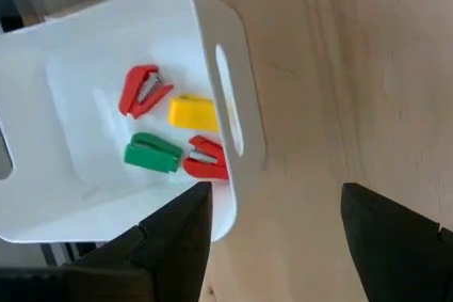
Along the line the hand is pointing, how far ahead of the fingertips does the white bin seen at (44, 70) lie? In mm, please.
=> about 183 millimeters
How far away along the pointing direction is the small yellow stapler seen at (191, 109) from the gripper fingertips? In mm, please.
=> about 125 millimeters
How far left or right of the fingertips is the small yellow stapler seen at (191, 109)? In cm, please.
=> 5.0 centimeters left
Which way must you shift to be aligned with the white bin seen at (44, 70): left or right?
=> left
